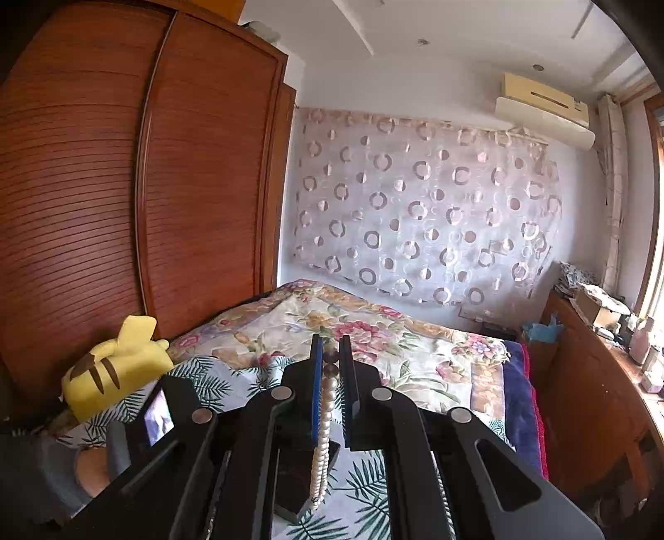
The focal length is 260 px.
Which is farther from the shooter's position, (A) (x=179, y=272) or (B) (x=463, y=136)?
(B) (x=463, y=136)

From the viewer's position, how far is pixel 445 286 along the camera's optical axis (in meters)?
1.91

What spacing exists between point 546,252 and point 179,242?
7.677 feet

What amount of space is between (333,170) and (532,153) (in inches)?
65.88

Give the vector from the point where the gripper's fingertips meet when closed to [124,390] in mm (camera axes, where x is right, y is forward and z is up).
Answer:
(-567, 351, -266)

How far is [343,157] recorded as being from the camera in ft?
6.46

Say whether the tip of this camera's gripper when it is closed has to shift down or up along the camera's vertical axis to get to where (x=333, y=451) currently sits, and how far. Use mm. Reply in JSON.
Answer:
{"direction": "down", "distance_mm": 193}

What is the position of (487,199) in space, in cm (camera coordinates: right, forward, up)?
(116.5, 158.4, 60.5)

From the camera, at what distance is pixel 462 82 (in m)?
1.36

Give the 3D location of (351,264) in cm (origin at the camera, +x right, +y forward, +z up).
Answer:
(17.6, 220.9, 13.8)

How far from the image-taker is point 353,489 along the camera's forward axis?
0.895ft

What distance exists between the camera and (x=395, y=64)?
5.032 ft

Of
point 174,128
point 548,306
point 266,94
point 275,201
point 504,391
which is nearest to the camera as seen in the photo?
point 174,128

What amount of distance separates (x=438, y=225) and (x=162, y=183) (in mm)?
1799

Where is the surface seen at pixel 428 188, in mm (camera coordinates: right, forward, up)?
(741, 1766, 701)

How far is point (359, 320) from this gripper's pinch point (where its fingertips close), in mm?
1212

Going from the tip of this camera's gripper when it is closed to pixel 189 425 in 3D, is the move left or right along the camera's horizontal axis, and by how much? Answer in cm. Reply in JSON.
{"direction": "left", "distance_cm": 4.4}

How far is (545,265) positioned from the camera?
1472 mm

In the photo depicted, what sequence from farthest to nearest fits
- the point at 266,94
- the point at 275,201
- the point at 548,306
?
the point at 275,201 → the point at 548,306 → the point at 266,94

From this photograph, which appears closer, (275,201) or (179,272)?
(179,272)

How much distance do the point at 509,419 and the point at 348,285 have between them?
1.74 metres

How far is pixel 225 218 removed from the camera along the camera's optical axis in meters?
1.10

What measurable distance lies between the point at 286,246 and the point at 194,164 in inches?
62.86

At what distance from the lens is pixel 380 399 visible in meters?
0.07

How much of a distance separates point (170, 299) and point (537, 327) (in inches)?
81.03

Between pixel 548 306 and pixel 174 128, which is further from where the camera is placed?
pixel 548 306

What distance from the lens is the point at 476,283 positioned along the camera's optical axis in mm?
1783
